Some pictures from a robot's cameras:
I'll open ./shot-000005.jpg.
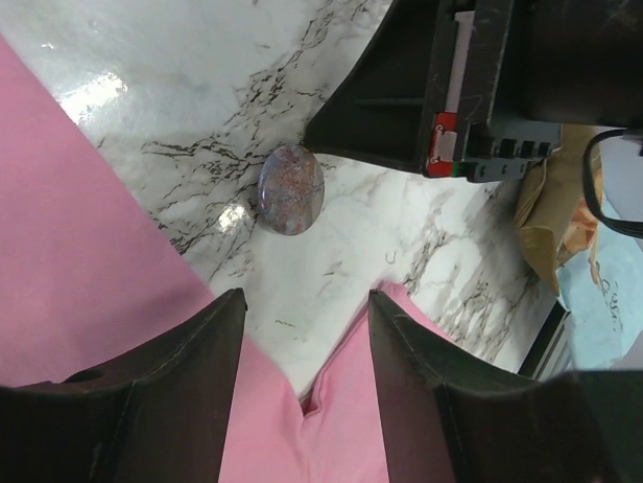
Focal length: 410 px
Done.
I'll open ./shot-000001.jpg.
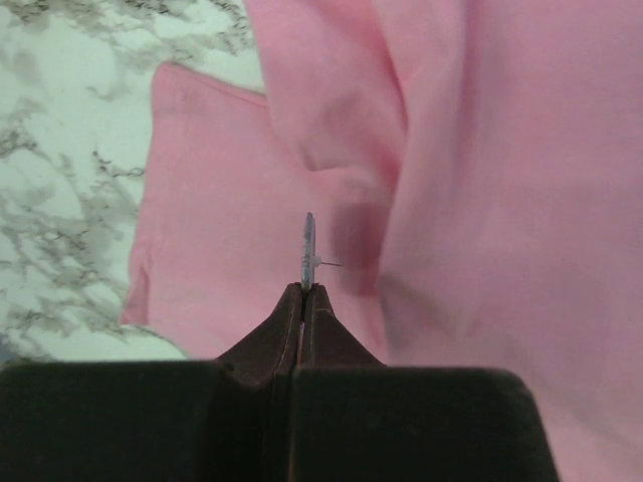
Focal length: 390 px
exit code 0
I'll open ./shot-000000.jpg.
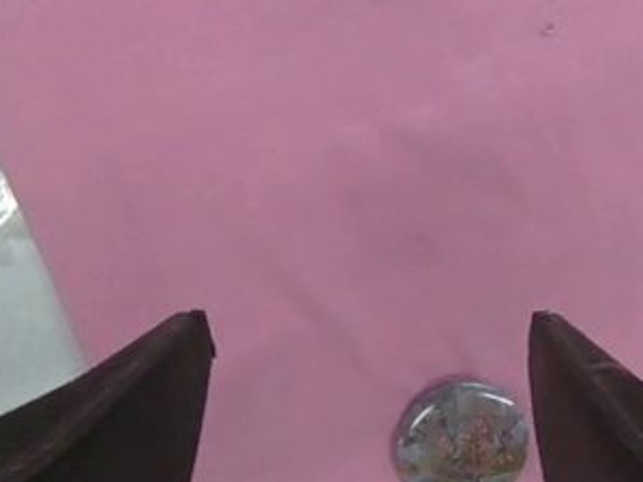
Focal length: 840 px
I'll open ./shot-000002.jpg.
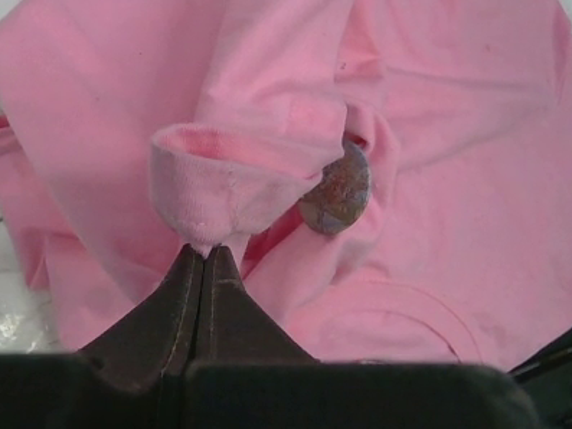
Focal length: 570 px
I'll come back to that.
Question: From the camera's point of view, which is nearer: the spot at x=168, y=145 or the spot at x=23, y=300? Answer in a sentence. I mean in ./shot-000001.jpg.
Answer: The spot at x=168, y=145 sits closer.

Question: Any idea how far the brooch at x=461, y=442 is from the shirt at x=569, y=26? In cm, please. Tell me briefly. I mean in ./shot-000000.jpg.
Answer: Estimated: 14.1 cm.

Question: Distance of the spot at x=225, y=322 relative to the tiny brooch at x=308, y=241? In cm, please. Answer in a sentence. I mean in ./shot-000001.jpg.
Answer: They're about 11.8 cm apart.

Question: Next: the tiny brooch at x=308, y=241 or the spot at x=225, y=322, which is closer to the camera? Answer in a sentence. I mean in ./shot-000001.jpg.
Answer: The tiny brooch at x=308, y=241 is closer.

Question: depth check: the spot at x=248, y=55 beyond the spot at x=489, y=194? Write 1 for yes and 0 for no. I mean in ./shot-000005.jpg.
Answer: 0

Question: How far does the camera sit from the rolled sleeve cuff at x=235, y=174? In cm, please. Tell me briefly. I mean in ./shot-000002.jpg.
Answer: Approximately 13.7 cm.

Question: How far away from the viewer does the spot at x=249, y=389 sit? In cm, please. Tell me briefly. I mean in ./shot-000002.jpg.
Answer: Estimated at 3.3 cm.

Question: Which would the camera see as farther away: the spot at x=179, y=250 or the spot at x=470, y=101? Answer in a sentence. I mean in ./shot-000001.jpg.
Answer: The spot at x=179, y=250 is more distant.

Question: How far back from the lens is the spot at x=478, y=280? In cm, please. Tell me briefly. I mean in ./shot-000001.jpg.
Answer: Around 15.9 cm.

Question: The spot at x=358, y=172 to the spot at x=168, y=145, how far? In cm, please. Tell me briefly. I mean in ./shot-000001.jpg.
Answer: Somewhere around 11.4 cm.

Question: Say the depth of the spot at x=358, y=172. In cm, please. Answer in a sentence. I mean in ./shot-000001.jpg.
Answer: It's about 16.4 cm away.

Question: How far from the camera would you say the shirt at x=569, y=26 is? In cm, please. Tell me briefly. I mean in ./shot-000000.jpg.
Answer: Looks like 26.8 cm.

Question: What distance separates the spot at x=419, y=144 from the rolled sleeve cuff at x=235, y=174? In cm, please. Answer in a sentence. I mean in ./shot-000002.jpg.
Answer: They're about 25.5 cm apart.

